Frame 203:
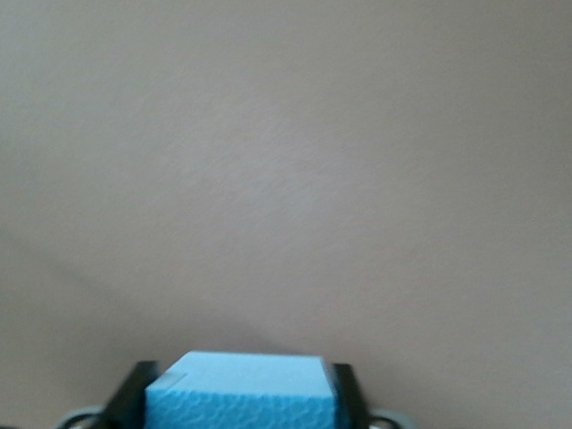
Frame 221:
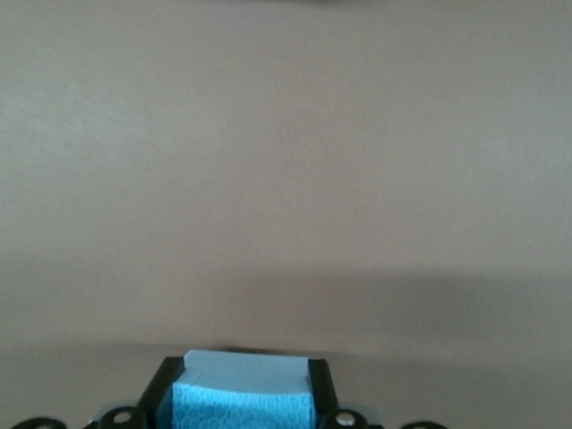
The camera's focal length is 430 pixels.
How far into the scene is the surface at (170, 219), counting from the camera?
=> About 8.4 inches.
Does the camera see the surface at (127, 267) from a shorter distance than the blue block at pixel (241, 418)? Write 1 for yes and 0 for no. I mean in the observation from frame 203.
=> 0
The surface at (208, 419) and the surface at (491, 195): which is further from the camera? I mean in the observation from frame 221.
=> The surface at (491, 195).
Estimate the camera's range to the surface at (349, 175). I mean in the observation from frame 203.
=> About 7.9 inches.
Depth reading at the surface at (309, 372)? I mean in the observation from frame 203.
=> About 6.3 inches.
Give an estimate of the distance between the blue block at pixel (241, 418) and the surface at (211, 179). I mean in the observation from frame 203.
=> About 4.2 inches.
